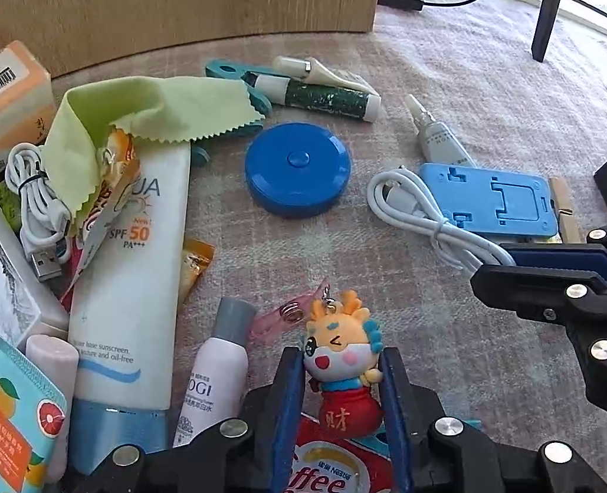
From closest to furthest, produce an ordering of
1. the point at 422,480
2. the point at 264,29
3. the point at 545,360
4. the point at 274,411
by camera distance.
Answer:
the point at 422,480, the point at 274,411, the point at 545,360, the point at 264,29

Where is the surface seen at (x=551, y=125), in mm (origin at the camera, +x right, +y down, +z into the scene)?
(181, -94, 212)

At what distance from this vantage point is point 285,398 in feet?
0.291

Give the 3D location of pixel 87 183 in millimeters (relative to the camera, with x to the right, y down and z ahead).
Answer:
(-79, -23, 114)

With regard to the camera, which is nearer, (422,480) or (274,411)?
(422,480)

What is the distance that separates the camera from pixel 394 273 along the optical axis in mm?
156

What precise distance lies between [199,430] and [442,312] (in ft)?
0.363

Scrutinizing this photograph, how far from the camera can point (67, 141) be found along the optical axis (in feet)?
0.357

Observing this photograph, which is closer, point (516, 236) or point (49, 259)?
point (49, 259)

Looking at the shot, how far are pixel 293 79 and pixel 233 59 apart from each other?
0.191ft

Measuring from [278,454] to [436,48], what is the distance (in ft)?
0.907

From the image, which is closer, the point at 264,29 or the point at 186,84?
the point at 186,84

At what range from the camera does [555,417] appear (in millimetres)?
129

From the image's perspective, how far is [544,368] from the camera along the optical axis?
0.458ft

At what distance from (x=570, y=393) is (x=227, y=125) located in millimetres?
214

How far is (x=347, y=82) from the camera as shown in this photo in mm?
182

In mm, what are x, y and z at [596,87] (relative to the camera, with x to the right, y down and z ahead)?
(292, -170, 253)

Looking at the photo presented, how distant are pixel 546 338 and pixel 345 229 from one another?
115 mm

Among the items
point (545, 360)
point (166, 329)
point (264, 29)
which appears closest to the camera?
point (166, 329)

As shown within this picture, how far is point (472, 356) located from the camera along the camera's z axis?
0.465ft

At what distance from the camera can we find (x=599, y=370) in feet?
0.201

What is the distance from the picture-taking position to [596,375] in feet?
0.205
